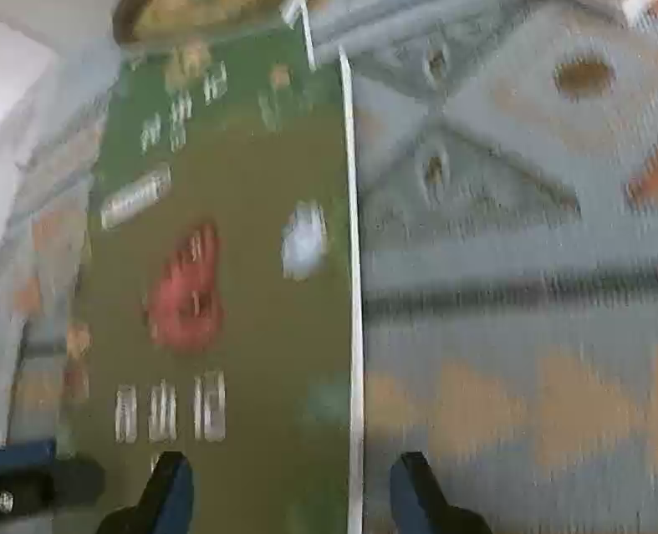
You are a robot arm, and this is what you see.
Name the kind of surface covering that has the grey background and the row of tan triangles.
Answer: a patterned cloth or rug
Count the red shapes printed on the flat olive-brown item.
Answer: There is one red shape.
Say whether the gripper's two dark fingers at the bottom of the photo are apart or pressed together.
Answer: apart
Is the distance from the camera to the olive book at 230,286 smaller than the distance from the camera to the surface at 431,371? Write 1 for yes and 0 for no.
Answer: 0
